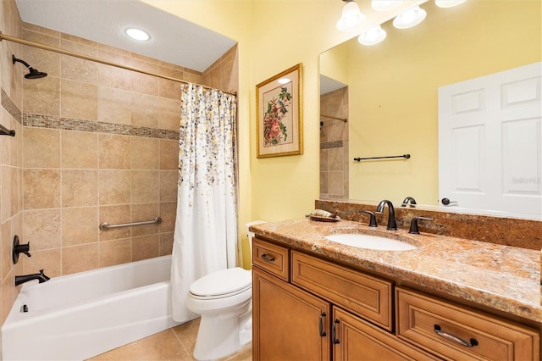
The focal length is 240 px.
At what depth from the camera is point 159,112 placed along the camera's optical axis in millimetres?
2432

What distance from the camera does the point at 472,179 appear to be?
100cm

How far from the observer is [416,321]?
65cm

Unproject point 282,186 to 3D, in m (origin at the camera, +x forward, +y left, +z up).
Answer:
(1.87, -0.09, -0.04)

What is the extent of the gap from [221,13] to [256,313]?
7.32ft

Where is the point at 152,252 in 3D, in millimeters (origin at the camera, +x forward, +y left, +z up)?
(2412, 1210, -741)

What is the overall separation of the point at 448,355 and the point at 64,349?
1.98 meters

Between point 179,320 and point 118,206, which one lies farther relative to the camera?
point 118,206

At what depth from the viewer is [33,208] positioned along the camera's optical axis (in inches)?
73.2

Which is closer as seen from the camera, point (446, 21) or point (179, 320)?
point (446, 21)

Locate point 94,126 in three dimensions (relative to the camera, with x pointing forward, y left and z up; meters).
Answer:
(2.10, 1.58, 0.48)

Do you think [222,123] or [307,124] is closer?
[307,124]

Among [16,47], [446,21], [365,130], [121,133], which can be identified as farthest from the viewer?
[121,133]

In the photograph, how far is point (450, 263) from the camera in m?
0.69

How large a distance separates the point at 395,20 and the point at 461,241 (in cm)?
113

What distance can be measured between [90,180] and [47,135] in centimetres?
45

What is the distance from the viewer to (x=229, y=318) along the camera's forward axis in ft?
5.05

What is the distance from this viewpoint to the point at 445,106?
3.59 ft

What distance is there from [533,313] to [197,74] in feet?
9.72

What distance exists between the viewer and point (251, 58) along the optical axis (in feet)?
7.08

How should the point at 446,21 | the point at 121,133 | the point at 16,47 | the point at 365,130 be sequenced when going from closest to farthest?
the point at 446,21
the point at 365,130
the point at 16,47
the point at 121,133

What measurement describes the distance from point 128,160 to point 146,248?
89cm

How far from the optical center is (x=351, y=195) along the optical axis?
146cm
